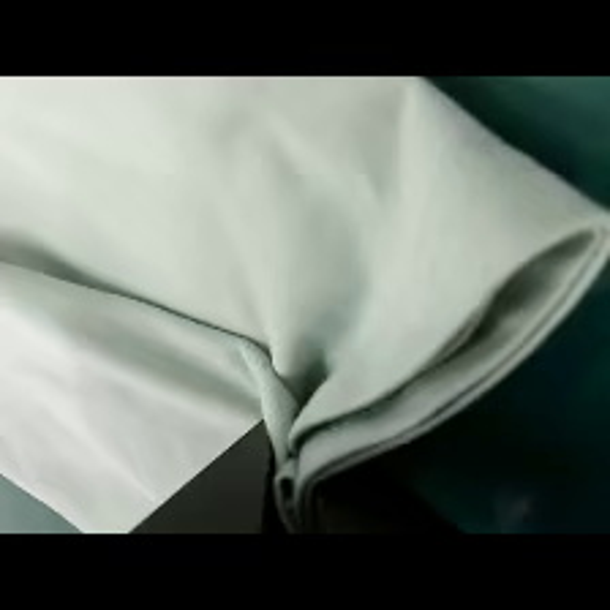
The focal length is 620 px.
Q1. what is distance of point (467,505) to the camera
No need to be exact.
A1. Roughly 14 cm.

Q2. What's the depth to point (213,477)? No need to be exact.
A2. Somewhere near 12 cm.

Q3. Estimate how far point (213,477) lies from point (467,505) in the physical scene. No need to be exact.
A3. Roughly 6 cm.

